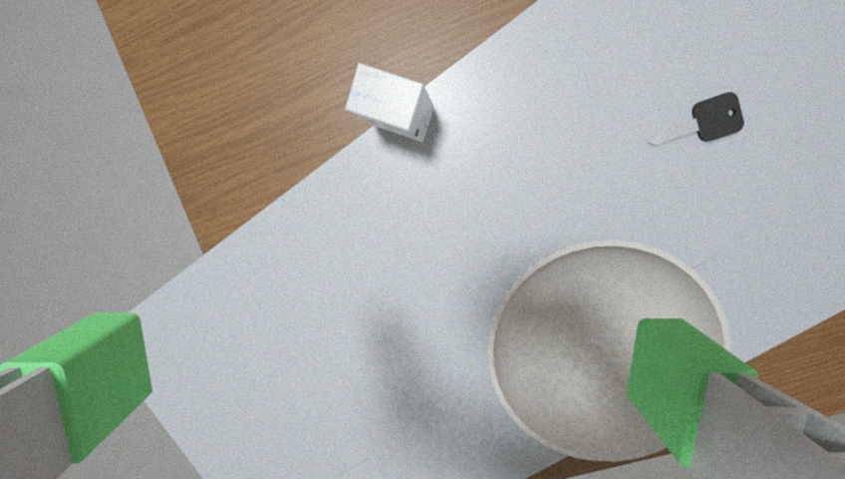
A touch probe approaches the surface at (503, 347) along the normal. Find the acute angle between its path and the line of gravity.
59°
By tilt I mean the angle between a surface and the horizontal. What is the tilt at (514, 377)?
56°
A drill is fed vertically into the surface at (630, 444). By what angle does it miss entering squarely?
76°
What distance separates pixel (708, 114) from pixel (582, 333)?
5.9 in
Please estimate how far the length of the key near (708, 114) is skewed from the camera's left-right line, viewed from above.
19°
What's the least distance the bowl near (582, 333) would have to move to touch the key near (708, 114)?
2.6 in
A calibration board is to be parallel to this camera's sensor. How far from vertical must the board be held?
79°
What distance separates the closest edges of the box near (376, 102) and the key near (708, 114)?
5.1 in
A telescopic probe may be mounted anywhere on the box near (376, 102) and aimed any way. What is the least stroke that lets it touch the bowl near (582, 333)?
3.7 in
